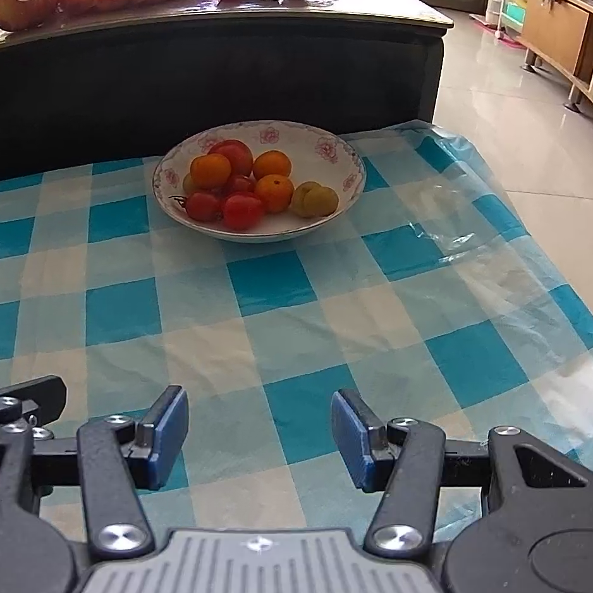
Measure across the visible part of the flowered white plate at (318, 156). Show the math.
True size ≈ 17.9 cm
Edges: (153, 181), (364, 181)
Size in the image = 364 - 153 = 211 px
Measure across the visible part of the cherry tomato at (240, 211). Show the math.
True size ≈ 3.3 cm
Edges: (222, 214), (264, 208)
Size in the image = sqrt((264 - 222)^2 + (214 - 208)^2) = 42 px
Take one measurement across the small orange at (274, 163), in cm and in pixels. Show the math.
True size ≈ 3.3 cm
Edges: (253, 165), (290, 162)
Size in the image = sqrt((290 - 253)^2 + (165 - 162)^2) = 37 px
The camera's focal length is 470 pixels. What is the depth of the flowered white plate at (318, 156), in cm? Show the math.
Depth = focal length * true size / size in the image = 470 * 17.9 / 211 = 39.9 cm
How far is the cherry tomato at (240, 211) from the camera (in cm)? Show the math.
Depth = focal length * true size / size in the image = 470 * 3.3 / 42 = 36.9 cm
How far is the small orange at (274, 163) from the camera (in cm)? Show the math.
Depth = focal length * true size / size in the image = 470 * 3.3 / 37 = 41.9 cm
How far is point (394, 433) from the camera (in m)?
0.097
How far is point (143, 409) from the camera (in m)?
0.278
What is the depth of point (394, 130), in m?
0.490
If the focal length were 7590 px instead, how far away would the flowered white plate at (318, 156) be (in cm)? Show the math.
Depth = focal length * true size / size in the image = 7590 * 17.9 / 211 = 643.9 cm
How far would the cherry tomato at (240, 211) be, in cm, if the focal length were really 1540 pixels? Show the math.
Depth = focal length * true size / size in the image = 1540 * 3.3 / 42 = 121.0 cm
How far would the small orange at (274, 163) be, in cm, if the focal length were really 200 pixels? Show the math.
Depth = focal length * true size / size in the image = 200 * 3.3 / 37 = 17.8 cm
